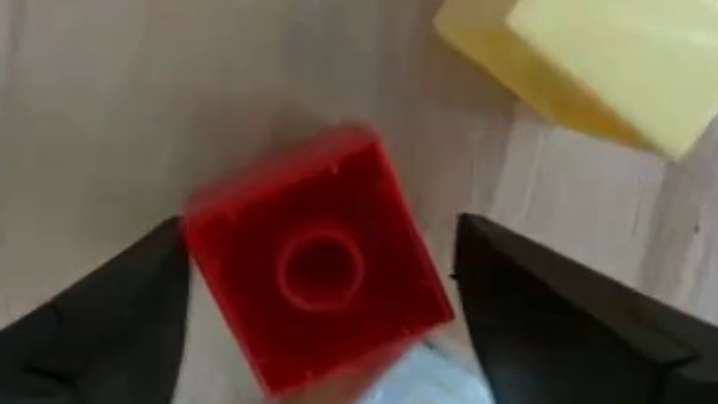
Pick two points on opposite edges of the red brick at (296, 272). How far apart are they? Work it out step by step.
True size: about 3.2 cm
Edges: (220, 307), (413, 221)
Size in pixels = sqrt((413 - 220)^2 + (307 - 221)^2) = 211 px
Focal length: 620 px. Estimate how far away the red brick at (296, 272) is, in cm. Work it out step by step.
Distance = focal length * true size / size in pixels = 620 * 3.2 / 211 = 9.4 cm
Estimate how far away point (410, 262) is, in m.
0.095
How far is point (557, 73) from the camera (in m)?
0.083
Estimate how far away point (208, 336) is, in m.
0.120
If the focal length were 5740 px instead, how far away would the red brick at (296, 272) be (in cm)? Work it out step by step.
Distance = focal length * true size / size in pixels = 5740 * 3.2 / 211 = 87.1 cm
